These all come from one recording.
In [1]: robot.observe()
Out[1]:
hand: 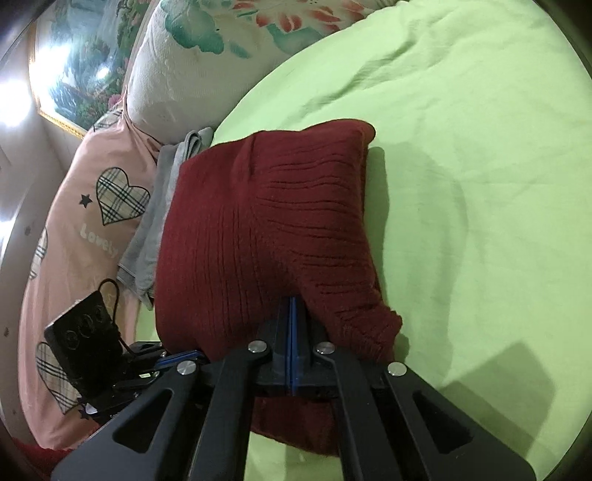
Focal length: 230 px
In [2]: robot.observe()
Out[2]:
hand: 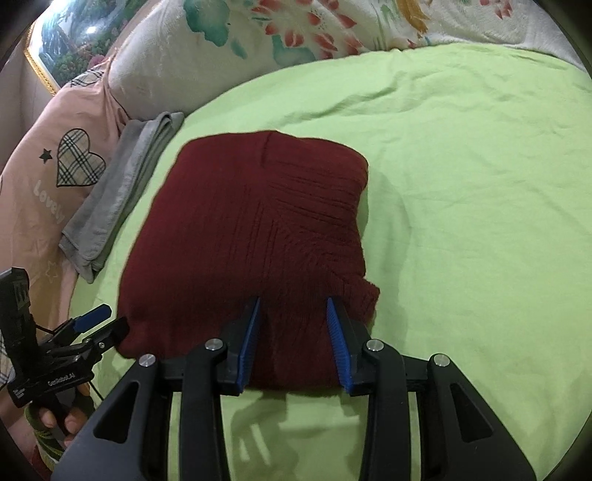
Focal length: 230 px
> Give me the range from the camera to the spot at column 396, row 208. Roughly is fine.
About 0.17 m.
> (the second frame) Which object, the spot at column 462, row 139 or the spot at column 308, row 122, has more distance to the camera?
The spot at column 308, row 122.
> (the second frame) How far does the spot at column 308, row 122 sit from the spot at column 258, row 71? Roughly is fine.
About 0.26 m.
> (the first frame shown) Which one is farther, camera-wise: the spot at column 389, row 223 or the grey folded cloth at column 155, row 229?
The grey folded cloth at column 155, row 229.
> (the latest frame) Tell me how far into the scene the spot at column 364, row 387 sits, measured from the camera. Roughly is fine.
About 0.06 m.
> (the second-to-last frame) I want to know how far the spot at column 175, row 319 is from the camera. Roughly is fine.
About 0.15 m.
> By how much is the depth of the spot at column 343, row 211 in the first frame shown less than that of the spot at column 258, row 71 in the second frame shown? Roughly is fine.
0.28 m.
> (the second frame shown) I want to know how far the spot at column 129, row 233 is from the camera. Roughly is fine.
About 0.37 m.
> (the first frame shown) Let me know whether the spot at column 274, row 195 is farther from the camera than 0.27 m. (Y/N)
N.
